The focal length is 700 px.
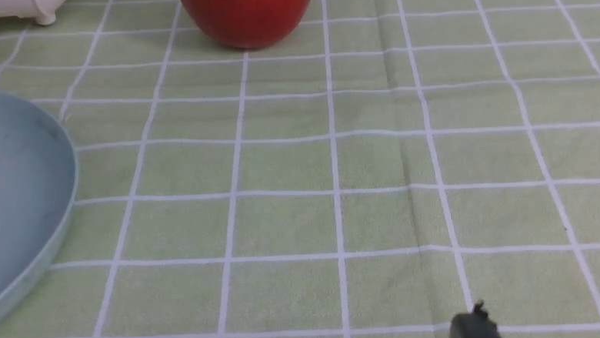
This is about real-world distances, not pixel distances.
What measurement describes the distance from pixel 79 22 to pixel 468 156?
0.27 m

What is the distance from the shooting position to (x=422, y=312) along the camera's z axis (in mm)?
263

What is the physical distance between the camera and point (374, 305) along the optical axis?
266mm

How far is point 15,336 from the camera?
0.26m

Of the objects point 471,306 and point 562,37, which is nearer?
point 471,306

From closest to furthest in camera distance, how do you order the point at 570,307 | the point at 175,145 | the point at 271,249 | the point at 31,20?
the point at 570,307, the point at 271,249, the point at 175,145, the point at 31,20

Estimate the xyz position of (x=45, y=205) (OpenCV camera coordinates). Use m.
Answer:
(-0.115, 0.017, 0.313)

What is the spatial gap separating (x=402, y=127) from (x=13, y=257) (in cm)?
19.0

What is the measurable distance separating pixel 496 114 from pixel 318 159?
9.3 cm

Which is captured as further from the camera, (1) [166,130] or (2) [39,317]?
(1) [166,130]

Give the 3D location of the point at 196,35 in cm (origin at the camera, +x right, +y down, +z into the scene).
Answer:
(-6.3, -8.1, 42.7)

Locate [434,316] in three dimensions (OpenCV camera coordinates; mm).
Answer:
(50, 55, 262)

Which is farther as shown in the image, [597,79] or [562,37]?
[562,37]

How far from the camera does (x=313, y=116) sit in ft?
1.18

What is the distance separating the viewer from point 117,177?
1.087 feet

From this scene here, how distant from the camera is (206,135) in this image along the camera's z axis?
0.35 meters

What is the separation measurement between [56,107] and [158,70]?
0.06 metres

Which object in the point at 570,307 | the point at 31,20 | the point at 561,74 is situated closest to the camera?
the point at 570,307

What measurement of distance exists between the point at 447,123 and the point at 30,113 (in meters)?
0.21

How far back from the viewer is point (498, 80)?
374 millimetres

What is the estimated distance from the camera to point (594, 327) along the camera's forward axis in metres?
0.25

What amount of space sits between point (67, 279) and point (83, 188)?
0.06 m

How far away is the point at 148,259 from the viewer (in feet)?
0.95
